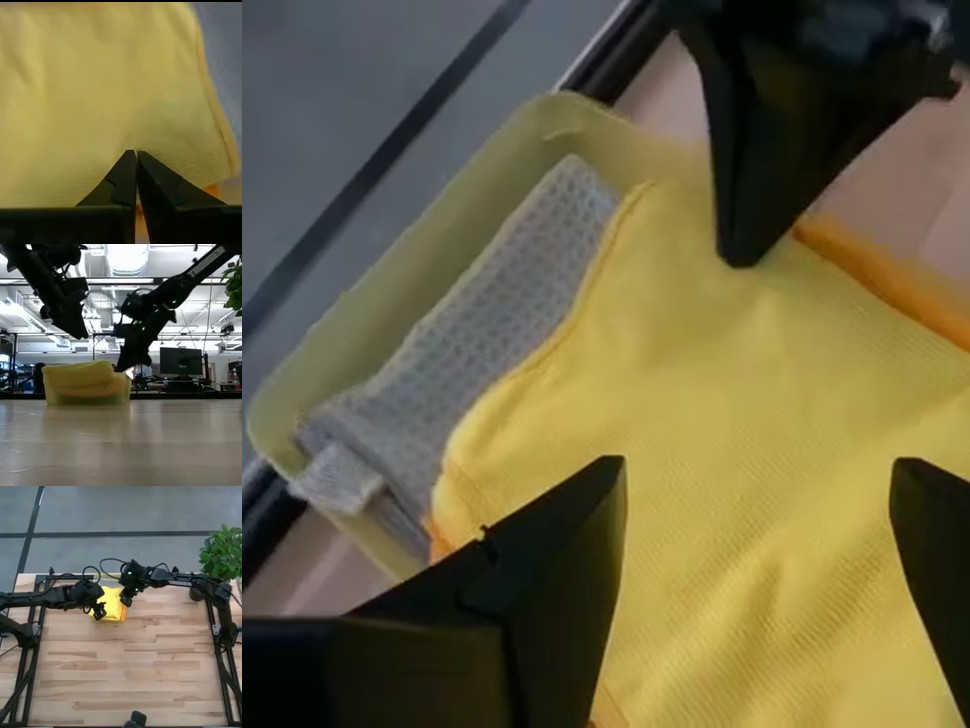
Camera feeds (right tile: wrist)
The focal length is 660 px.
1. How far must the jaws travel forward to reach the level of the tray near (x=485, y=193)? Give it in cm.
20.1 centimeters
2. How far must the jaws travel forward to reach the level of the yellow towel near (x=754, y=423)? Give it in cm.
9.7 centimeters
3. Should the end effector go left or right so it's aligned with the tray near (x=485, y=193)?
Left
